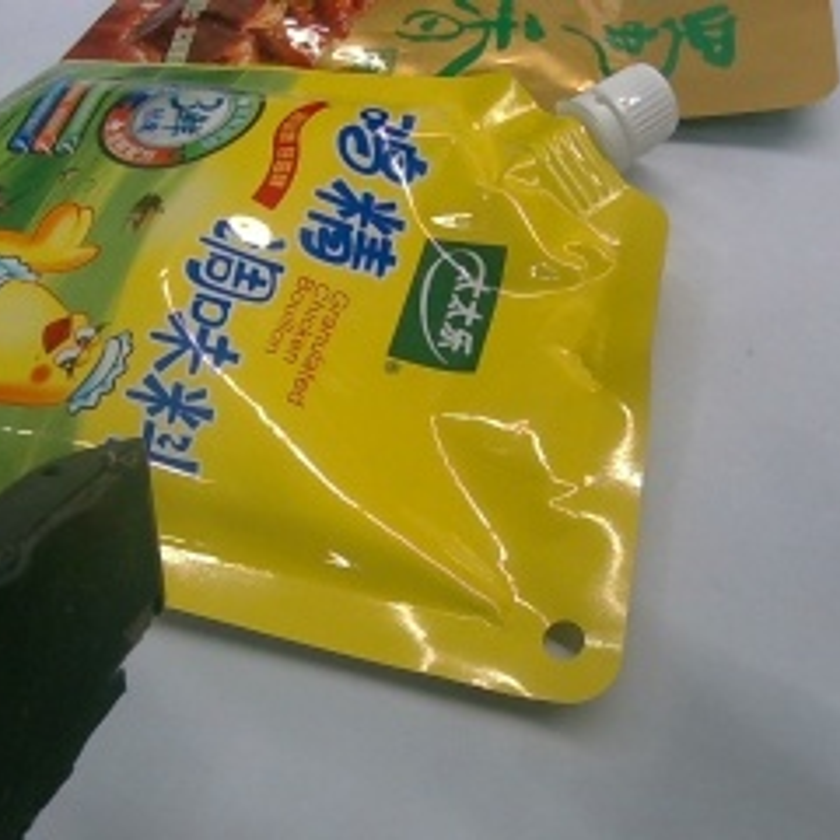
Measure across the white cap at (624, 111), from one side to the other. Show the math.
Physical span: about 1.9 cm
Opposite edges: (602, 81), (650, 146)
Span in the image = sqrt((650 - 602)^2 + (146 - 81)^2) = 81 px
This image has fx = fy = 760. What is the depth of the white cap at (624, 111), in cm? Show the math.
Distance = focal length * physical span / span in the image = 760 * 1.9 / 81 = 17.8 cm
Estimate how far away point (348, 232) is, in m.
0.167
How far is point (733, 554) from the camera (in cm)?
14.0
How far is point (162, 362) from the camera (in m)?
0.151
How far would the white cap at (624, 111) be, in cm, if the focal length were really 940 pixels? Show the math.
Distance = focal length * physical span / span in the image = 940 * 1.9 / 81 = 22.0 cm
